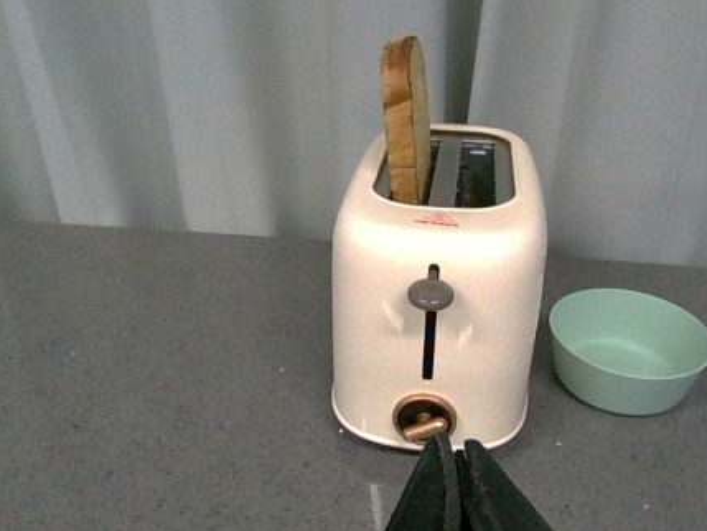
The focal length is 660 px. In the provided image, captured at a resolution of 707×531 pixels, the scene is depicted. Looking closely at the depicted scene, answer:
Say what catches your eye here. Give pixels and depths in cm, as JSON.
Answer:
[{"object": "toaster", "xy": [439, 305], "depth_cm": 33.1}]

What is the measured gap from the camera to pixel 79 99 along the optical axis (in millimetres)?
687

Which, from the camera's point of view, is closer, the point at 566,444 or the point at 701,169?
the point at 566,444

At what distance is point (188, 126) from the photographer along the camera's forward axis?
686 mm

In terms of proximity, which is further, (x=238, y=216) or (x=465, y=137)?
(x=238, y=216)

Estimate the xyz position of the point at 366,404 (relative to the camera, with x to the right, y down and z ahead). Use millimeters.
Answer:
(8, 87, 406)

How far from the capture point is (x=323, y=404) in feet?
1.562

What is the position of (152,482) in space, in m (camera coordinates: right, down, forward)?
(-0.127, 0.137, 0.411)

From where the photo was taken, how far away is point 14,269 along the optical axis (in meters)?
0.687

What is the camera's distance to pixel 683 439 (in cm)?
43.5

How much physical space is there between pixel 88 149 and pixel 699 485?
2.116 ft

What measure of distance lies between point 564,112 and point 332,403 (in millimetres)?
359

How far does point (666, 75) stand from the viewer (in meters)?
0.587

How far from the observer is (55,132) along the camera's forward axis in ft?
2.279

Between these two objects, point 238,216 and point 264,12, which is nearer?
point 264,12

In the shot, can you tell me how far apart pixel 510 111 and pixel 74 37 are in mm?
420

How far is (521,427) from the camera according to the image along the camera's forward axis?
0.449 meters

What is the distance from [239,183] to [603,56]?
1.236ft
